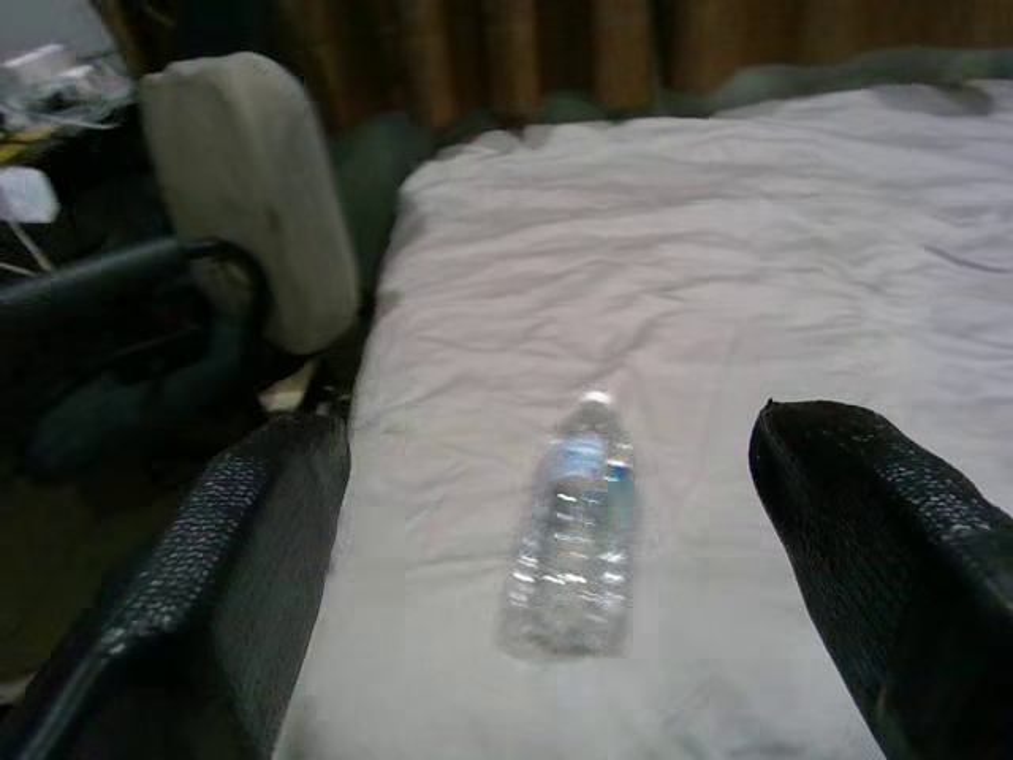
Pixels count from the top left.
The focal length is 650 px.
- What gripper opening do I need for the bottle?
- 7.3 centimeters
